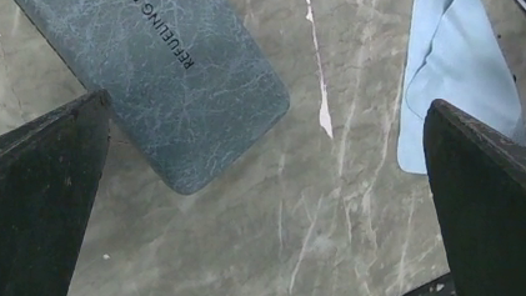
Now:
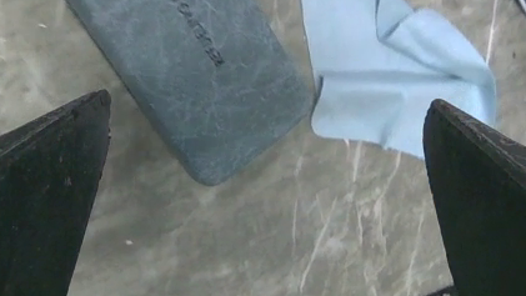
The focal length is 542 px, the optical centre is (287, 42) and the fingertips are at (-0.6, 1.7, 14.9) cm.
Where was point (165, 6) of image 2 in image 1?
[127, 8]
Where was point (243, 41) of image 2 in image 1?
[213, 40]
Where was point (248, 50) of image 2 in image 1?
[219, 49]
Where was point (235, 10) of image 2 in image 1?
[203, 8]
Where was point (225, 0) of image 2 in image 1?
out of view
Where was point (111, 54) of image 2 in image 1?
[72, 62]
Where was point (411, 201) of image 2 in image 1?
[399, 192]
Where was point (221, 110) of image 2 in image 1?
[194, 114]
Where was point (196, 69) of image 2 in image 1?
[165, 73]
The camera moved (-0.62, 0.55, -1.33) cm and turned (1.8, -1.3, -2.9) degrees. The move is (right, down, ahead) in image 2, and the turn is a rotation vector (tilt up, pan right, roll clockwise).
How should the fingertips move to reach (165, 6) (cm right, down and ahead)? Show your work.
In image 1: (127, 8)
Lens distortion: small
Without the rotation = (127, 8) rotated by (-1.8, 1.3, 2.9) degrees = (142, 18)
Shift in x = 142 - 165 = -23 px
Pixels from centre = 142 - 287 = -145 px
Depth = (focal length × move right - pixels from centre × move ahead) / shift = (542 × (-0.62) - (-145) × (-1.33)) / (-23) = (-336.04 - 192.85) / (-23) = -528.89 / (-23) = 23.0 cm
Right of the camera = (x - centre x) × depth / focal length = (165 - 287) × 23.0 / 542 = -5.2 cm
Down from the camera = (y - centre y) × depth / focal length = (6 - 42) × 23.0 / 542 = -1.5 cm
From the fingertips = (right, down, depth) - fingertips = (-5.2, -1.5, 23.0) - (-0.6, 1.7, 14.9) = (-4.6, -3.2, 8.1) cm
Between the fingers? no
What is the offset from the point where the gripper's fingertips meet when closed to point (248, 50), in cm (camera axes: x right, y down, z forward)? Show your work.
In image 1: (219, 49)
Lens distortion: small
Without the rotation = (219, 49) rotated by (-1.8, 1.3, 2.9) degrees = (231, 63)
Shift in x = 231 - 248 = -17 px
Pixels from centre = 231 - 287 = -56 px
Depth = (focal length × move right - pixels from centre × move ahead) / shift = (542 × (-0.62) - (-56) × (-1.33)) / (-17) = (-336.04 - 74.48) / (-17) = -410.52 / (-17) = 24.1 cm
Right of the camera = (x - centre x) × depth / focal length = (248 - 287) × 24.1 / 542 = -1.7 cm
Down from the camera = (y - centre y) × depth / focal length = (50 - 42) × 24.1 / 542 = 0.4 cm
From the fingertips = (right, down, depth) - fingertips = (-1.7, 0.4, 24.1) - (-0.6, 1.7, 14.9) = (-1.1, -1.3, 9.2) cm
Between the fingers? no
